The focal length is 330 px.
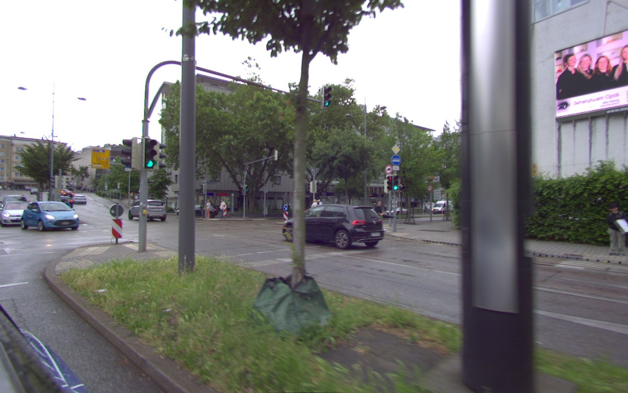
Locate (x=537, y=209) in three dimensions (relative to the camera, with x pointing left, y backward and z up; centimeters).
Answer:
(-950, -1355, -56)

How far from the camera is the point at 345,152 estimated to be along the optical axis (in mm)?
26159

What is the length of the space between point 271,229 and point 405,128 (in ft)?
44.5

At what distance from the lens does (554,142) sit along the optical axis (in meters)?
27.0

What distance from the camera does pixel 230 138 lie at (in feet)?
105

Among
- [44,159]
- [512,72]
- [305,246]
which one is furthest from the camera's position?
[44,159]

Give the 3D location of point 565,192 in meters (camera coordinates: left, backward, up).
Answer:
(-9.94, -12.66, 0.10)

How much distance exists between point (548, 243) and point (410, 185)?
12.9m

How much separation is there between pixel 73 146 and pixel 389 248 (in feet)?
112

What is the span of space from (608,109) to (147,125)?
3044cm

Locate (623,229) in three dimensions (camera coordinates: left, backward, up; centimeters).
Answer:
(-974, -1013, -102)

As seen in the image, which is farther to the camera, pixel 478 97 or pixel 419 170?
pixel 419 170

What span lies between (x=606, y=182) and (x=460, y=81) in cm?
1369

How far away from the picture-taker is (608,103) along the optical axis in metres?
23.8

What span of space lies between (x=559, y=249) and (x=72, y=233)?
20.9m

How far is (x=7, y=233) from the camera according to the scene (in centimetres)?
1598

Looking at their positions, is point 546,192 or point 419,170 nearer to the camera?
point 546,192

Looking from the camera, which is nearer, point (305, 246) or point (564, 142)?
point (305, 246)

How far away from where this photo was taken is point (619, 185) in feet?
38.2

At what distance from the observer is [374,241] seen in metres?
9.90

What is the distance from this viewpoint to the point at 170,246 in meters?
10.8

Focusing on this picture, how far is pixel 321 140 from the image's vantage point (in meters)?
35.4

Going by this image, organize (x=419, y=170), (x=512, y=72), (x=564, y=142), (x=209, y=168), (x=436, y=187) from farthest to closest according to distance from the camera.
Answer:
(x=436, y=187), (x=209, y=168), (x=564, y=142), (x=419, y=170), (x=512, y=72)
